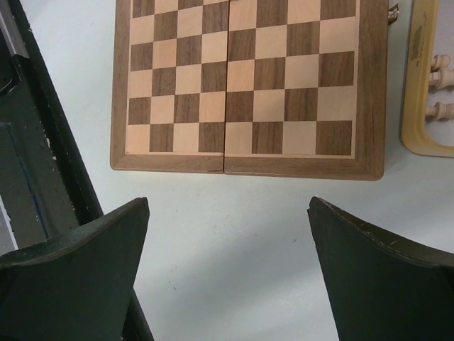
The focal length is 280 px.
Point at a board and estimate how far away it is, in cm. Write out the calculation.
Position in the image: (242, 87)
Endpoints: (113, 83), (385, 90)
Size in pixels = √((385 - 113)² + (90 - 83)²) = 272 px
Actual size ≈ 28.2 cm
Distance from the camera = focal length × actual size / size in pixels = 280 × 28.2 / 272 = 29.0 cm
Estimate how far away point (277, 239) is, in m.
0.28
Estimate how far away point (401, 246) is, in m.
0.08
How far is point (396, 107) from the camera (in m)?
0.25
